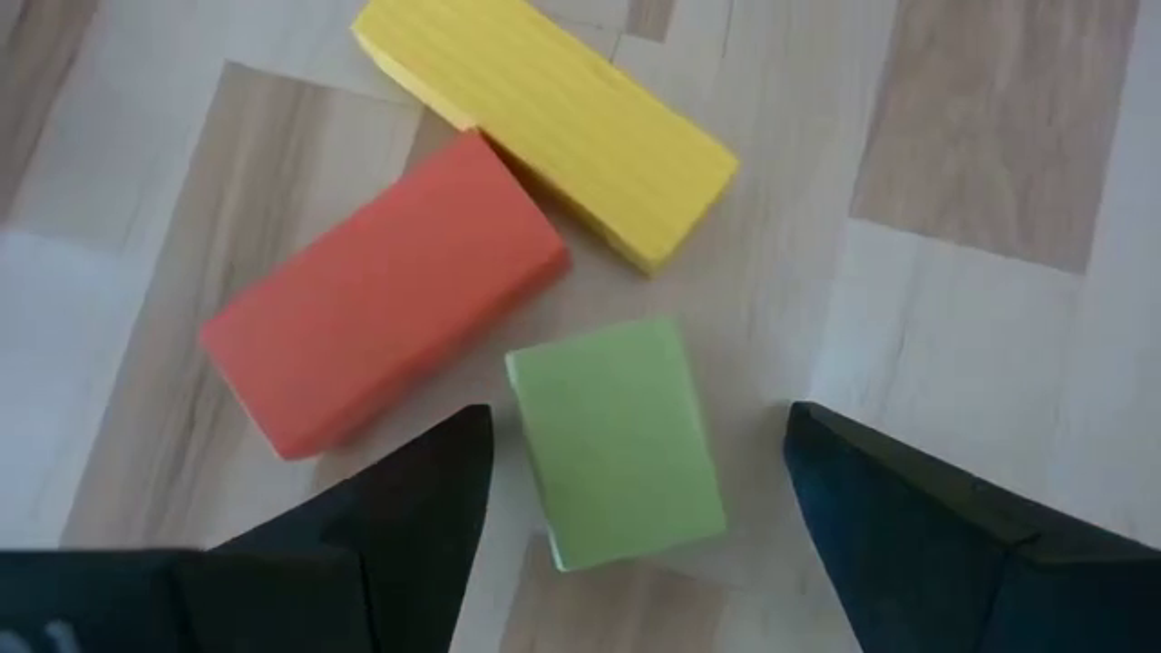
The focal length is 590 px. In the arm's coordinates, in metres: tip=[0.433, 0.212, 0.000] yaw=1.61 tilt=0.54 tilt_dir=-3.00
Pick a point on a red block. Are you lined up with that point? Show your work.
Red block: pixel (381, 289)
Spot straight below the gripper: (643, 431)
Offset right in the picture ≈ -0.045 m
Offset up in the picture ≈ 0.024 m
Picture right, in the arm's axes = (cos(yaw), sin(yaw)) = (cos(1.61), sin(1.61)) = (-0.039, 0.999)
Picture up, in the arm's axes = (-sin(yaw), cos(yaw)) = (-0.999, -0.039)
Move = offset right × picture right + offset up × picture up = -0.045 × (-0.039, 0.999) + 0.024 × (-0.999, -0.039) = (-0.022, -0.046) m
Goal = tip + move = (0.433, 0.212) + (-0.022, -0.046) = (0.411, 0.166) m
Length of the move = √((-0.022)² + (-0.046)²) = 0.051 m
Lined up (within 0.02 m)? 0.051 ≥ 0.02, so no
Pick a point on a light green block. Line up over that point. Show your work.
Light green block: pixel (617, 441)
Spot straight below the gripper: (643, 431)
Offset right in the picture ≈ -0.005 m
Offset up in the picture ≈ -0.002 m
Picture right, in the arm's axes = (cos(yaw), sin(yaw)) = (cos(1.61), sin(1.61)) = (-0.039, 0.999)
Picture up, in the arm's axes = (-sin(yaw), cos(yaw)) = (-0.999, -0.039)
Move = offset right × picture right + offset up × picture up = -0.005 × (-0.039, 0.999) + (-0.002) × (-0.999, -0.039) = (0.002, -0.005) m
Goal = tip + move = (0.433, 0.212) + (0.002, -0.005) = (0.435, 0.207) m
Length of the move = √(0.002² + (-0.005)²) = 0.005 m
Lined up already (within 0.02 m)? 0.005 < 0.02, so yes
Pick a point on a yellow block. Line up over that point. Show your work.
Yellow block: pixel (545, 118)
Spot straight below the gripper: (643, 431)
Offset right in the picture ≈ -0.017 m
Offset up in the picture ≈ 0.054 m
Picture right, in the arm's axes = (cos(yaw), sin(yaw)) = (cos(1.61), sin(1.61)) = (-0.039, 0.999)
Picture up, in the arm's axes = (-sin(yaw), cos(yaw)) = (-0.999, -0.039)
Move = offset right × picture right + offset up × picture up = -0.017 × (-0.039, 0.999) + 0.054 × (-0.999, -0.039) = (-0.053, -0.019) m
Goal = tip + move = (0.433, 0.212) + (-0.053, -0.019) = (0.380, 0.193) m
Length of the move = √((-0.053)² + (-0.019)²) = 0.056 m
Lined up already (within 0.02 m)? 0.056 ≥ 0.02, so no
